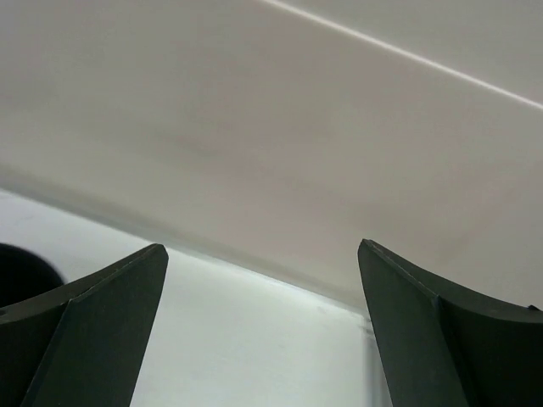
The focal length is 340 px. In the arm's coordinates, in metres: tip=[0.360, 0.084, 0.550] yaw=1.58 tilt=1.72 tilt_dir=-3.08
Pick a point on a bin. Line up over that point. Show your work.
Bin: at (21, 271)
Going straight down, the gripper lands: below the image
Error right in the image ≈ -0.226 m
Error up in the image ≈ 0.148 m
Image right, in the arm's axes = (cos(yaw), sin(yaw)) = (cos(1.58), sin(1.58)) = (-0.009, 1.000)
Image up, in the arm's axes = (-sin(yaw), cos(yaw)) = (-1.000, -0.009)
Move = error right × image right + error up × image up = -0.226 × (-0.009, 1.000) + 0.148 × (-1.000, -0.009) = (-0.146, -0.227) m
New position = tip + move = (0.360, 0.084) + (-0.146, -0.227) = (0.214, -0.143) m
Distance to move = √((-0.146)² + (-0.227)²) = 0.270 m
Lined up already (within 0.02 m)? 0.270 ≥ 0.02, so no
